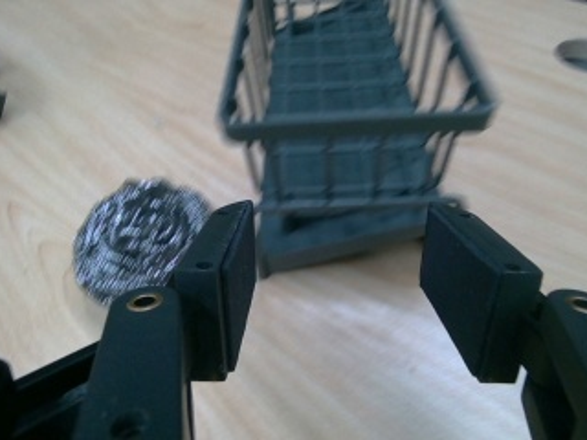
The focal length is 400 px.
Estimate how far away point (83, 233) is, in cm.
18.9
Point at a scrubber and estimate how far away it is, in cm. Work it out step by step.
Location: (134, 237)
Edge pixels: (93, 296), (169, 184)
Size in pixels = sqrt((169 - 93)**2 + (296 - 184)**2) = 135 px
True size ~ 6.2 cm
Depth = focal length * true size / size in pixels = 400 * 6.2 / 135 = 18.4 cm
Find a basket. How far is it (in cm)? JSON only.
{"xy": [351, 120], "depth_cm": 12.7}
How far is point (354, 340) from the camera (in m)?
0.19
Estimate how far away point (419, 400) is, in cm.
17.1
